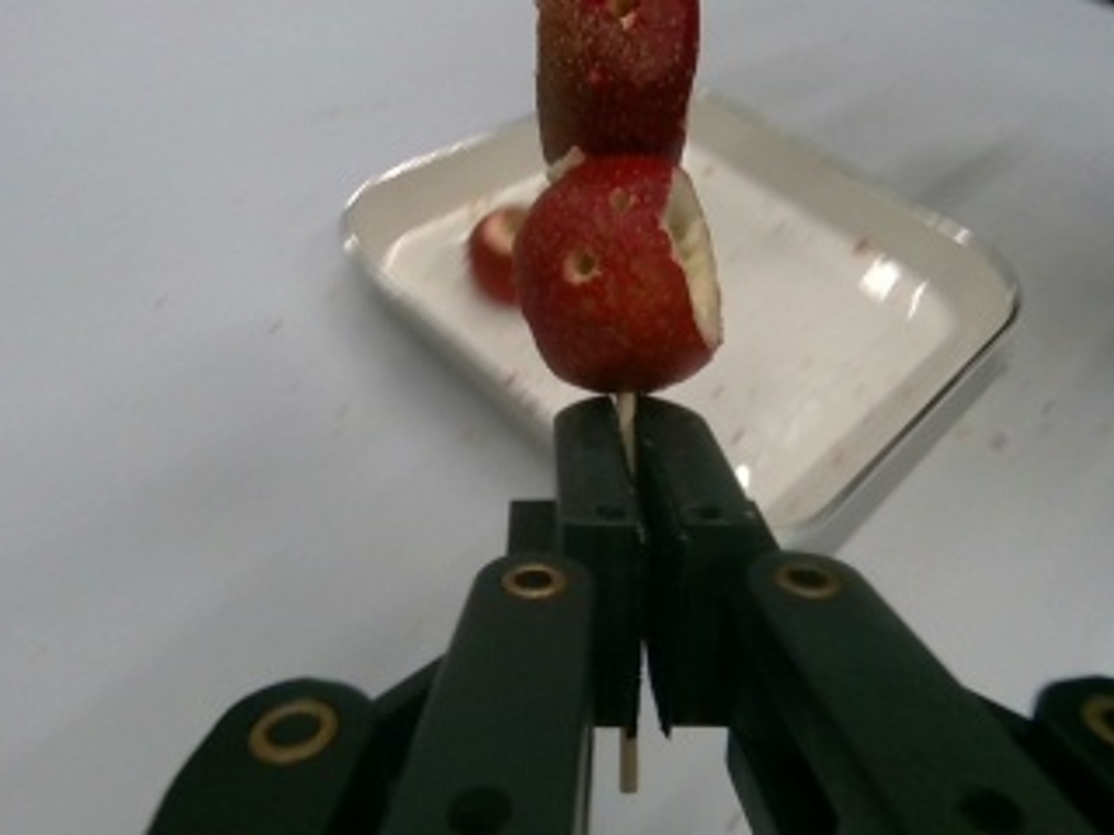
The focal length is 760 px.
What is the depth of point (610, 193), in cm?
7.6
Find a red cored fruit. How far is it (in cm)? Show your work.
Location: (610, 252)
Opposite edges: (617, 158), (617, 391)
Size in pixels = 391 - 158 = 233 px
Real size ~ 2.5 cm
Depth = focal length * real size / size in pixels = 760 * 2.5 / 233 = 8.2 cm
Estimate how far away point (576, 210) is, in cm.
7.6
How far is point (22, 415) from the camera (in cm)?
17.3
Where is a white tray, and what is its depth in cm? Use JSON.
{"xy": [868, 304], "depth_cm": 22.5}
